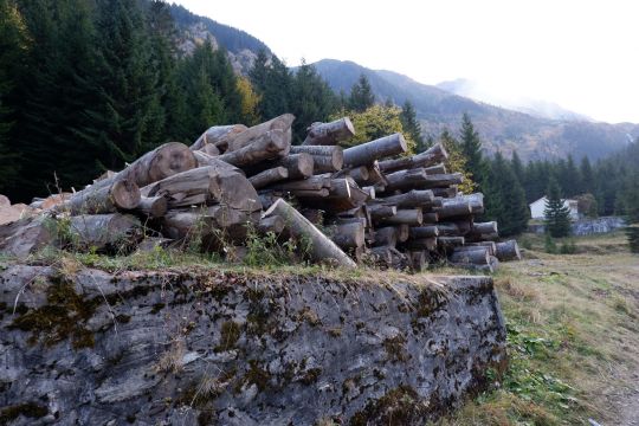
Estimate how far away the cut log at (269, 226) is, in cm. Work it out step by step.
Edges: (257, 225), (284, 225)
Physical size ≈ 30.3 cm
Size in the image = 284 − 257 = 27 px
Focal length ≈ 460 px
Distance = focal length × physical size / size in the image = 460 × 30.3 / 27 = 516.2 cm
